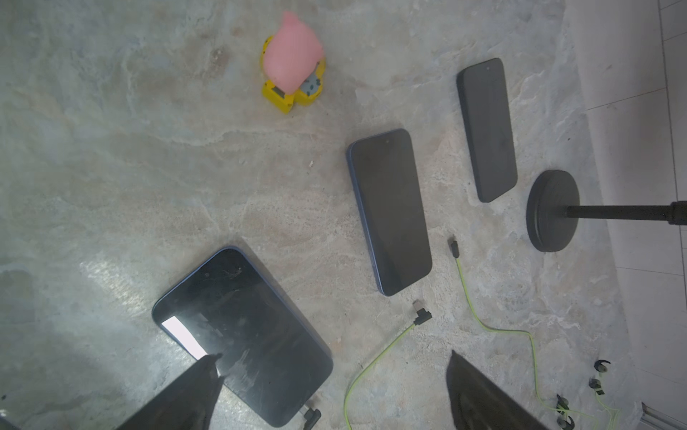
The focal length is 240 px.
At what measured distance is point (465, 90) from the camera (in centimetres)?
26.2

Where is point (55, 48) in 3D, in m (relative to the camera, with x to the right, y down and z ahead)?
(-0.163, -0.095, 0.139)

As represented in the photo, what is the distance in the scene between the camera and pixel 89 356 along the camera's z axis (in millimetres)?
154

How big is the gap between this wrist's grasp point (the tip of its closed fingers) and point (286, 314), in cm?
10.8

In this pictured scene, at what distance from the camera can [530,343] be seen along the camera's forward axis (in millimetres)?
356

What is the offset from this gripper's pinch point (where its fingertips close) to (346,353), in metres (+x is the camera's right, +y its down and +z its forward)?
(0.010, 0.066, 0.134)

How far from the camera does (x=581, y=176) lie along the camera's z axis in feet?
1.262

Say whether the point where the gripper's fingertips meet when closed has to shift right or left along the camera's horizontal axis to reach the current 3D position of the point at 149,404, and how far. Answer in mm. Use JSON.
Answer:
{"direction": "left", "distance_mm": 53}

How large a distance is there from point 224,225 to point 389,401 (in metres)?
0.236

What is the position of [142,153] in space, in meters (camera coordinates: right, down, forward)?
(-0.127, -0.043, 0.158)

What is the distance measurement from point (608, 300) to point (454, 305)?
41.8cm

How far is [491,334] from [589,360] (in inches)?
11.86

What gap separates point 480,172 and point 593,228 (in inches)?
12.12

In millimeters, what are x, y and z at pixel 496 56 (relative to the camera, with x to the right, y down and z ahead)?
(192, -188, 288)

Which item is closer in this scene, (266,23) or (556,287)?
(266,23)

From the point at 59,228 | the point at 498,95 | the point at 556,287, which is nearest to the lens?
the point at 59,228

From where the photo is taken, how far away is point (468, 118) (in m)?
0.269

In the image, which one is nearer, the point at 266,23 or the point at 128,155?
the point at 128,155

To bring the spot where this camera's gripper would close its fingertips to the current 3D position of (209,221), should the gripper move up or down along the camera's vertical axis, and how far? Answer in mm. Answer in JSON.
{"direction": "up", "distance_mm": 52}

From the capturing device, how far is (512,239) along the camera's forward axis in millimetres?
322

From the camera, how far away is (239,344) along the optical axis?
0.187m

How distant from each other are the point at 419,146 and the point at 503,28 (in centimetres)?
18.9

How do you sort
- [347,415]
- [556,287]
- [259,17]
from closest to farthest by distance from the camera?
[259,17] < [347,415] < [556,287]

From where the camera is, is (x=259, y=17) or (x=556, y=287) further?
(x=556, y=287)

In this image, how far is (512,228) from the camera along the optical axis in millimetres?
321

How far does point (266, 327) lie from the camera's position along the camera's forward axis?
0.189 m

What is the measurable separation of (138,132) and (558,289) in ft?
1.810
